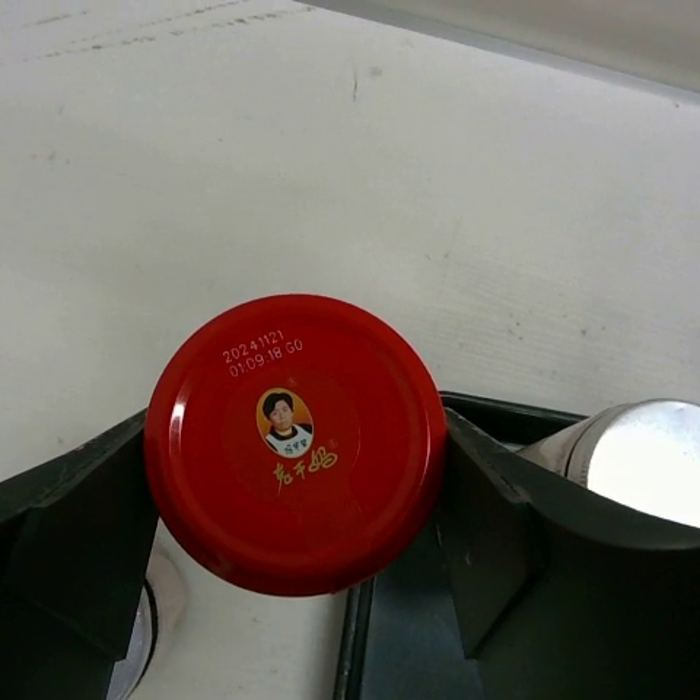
Query: the red-lidded jar at (295,423) how wide
Tell me briefly.
Result: Roughly 2.5 inches.
Query: If I drew a straight line from the red-lidded jar at (295,423) to the silver-lidded jar at (671,460), how long would it be? Tell me briefly.
Result: Best guess: 4.3 inches.
Query: What's the range from the camera to the black tray? Tell me briefly.
Result: 10.6 inches, roughly.
Query: Which is closest to the camera between the red-lidded jar at (295,423) and the silver-lidded jar at (671,460)? Answer in a sentence.
Result: That would be the red-lidded jar.
